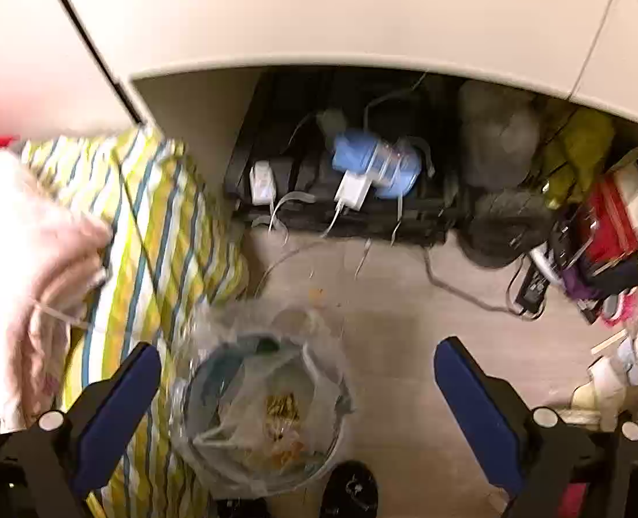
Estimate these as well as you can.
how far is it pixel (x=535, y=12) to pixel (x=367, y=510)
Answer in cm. 84.4 cm
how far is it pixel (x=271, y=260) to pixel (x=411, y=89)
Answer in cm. 60.8 cm
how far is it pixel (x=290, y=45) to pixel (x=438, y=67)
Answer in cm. 16.0 cm
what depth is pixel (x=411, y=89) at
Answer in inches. 34.8 in
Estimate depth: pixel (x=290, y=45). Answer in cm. 32.3 cm
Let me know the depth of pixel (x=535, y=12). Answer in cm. 22.9 cm
